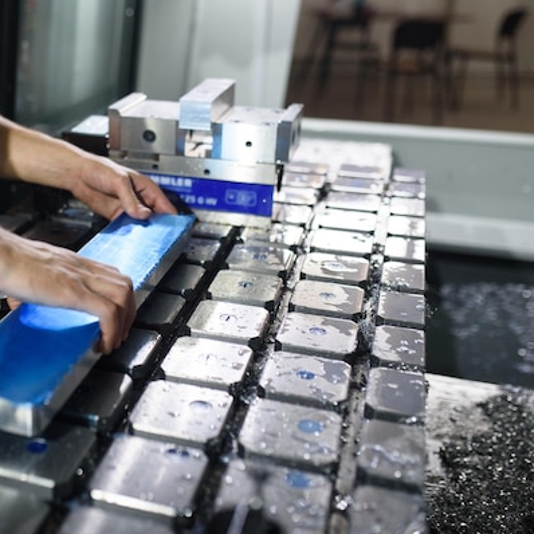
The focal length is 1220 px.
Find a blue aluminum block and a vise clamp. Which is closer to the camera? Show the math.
Blue aluminum block: at (51, 337), depth ≈ 121.8 cm
Vise clamp: at (208, 149), depth ≈ 165.7 cm
Comparison: 121.8 < 165.7
Closer to the camera: blue aluminum block
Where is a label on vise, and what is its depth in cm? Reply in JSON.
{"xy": [219, 193], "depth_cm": 162.4}
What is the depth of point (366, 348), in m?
1.312
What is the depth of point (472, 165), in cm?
241.7
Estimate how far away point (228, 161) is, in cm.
161.0
